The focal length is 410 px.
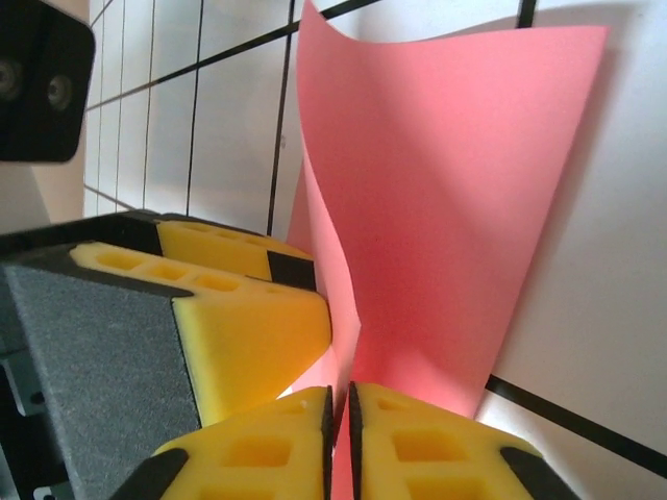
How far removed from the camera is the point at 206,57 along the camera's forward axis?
8.95 inches

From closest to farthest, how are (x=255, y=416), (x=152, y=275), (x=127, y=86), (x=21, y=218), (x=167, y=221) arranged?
(x=255, y=416)
(x=152, y=275)
(x=21, y=218)
(x=167, y=221)
(x=127, y=86)

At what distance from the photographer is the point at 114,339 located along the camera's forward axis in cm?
8.3

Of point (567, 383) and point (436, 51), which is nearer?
point (567, 383)

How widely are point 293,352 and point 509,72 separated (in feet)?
0.27

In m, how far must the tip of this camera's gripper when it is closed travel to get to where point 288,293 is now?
0.03

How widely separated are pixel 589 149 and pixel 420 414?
2.39 inches

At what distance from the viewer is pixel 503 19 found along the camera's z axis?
3.68 inches

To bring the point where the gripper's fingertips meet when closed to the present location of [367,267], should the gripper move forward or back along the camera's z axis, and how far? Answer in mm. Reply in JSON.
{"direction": "forward", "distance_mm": 35}

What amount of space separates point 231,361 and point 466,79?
8.7 cm

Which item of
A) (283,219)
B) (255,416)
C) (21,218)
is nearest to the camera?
(255,416)

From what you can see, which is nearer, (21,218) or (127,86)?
(21,218)

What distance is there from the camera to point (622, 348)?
3.00 inches

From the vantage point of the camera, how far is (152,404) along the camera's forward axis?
85 millimetres

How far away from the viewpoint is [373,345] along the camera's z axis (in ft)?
0.41

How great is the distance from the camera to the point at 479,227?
99mm

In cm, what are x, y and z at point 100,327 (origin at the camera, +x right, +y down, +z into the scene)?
(-4.7, 1.5, 8.2)

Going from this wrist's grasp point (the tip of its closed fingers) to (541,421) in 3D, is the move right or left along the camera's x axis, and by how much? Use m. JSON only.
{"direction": "right", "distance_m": 0.043}

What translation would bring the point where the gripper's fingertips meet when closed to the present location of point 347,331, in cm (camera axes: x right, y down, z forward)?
(0.1, -1.6, 0.4)

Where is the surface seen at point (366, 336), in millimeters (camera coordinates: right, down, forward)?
(10, 26, 128)

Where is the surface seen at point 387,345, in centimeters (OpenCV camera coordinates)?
(1.6, 2.7, 12.1)

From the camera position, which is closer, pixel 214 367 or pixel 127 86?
pixel 214 367

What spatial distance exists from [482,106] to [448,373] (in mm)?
67

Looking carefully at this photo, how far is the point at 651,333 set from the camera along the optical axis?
73 millimetres

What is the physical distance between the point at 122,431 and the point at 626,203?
110 millimetres

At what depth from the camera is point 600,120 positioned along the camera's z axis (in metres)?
0.08

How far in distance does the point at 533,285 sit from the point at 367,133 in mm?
68
